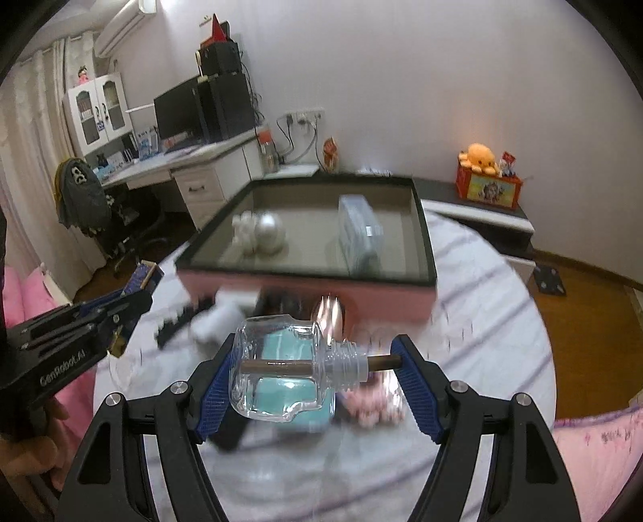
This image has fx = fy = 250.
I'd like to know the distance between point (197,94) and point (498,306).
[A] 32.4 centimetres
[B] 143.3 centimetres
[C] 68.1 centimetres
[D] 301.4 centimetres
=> B
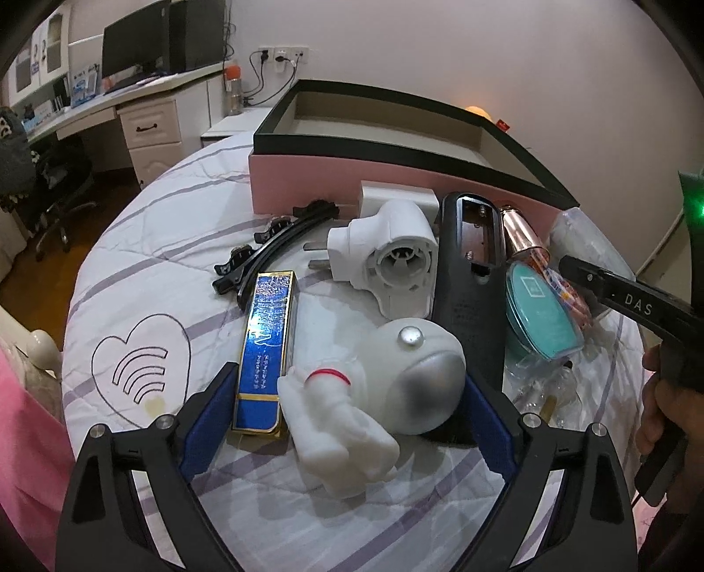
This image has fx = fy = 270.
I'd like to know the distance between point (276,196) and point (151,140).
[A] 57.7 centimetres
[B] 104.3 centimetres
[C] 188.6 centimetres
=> B
